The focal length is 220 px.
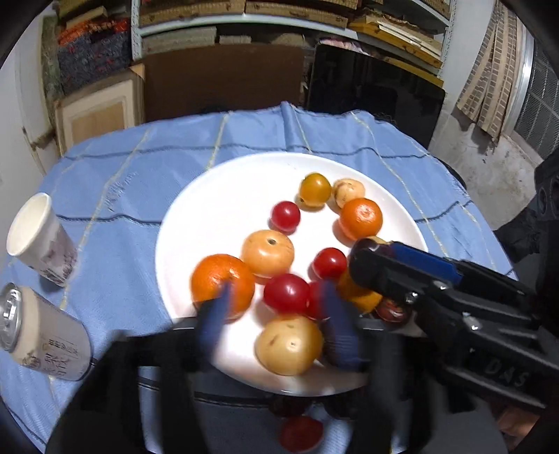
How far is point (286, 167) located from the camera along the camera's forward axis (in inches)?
10.28

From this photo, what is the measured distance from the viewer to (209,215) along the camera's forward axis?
0.21 m

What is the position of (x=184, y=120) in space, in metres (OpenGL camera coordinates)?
(-0.190, 0.227, -0.373)

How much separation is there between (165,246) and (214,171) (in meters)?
0.10

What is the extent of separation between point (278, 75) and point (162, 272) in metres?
1.12

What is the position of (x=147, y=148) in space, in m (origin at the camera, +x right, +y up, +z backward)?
(-0.227, 0.144, -0.310)

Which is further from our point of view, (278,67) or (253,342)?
(278,67)

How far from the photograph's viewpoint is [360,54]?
75.5 centimetres

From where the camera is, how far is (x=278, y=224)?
0.20 meters

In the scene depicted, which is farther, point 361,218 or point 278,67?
point 278,67

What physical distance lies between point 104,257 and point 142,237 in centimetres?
5.2

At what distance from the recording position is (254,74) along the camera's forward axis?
867 mm

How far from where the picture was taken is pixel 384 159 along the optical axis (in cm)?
35.8

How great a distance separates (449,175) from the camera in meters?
0.34

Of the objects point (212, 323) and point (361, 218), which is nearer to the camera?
point (212, 323)

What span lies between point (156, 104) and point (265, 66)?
0.59 m

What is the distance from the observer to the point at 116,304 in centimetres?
14.8

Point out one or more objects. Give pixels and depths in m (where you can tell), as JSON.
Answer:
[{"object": "blue-clothed counter", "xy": [122, 174], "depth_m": 0.262}, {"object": "white plate", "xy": [216, 209], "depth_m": 0.214}, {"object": "loose red fruit", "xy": [300, 433]}, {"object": "red tomato", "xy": [286, 293], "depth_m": 0.138}]
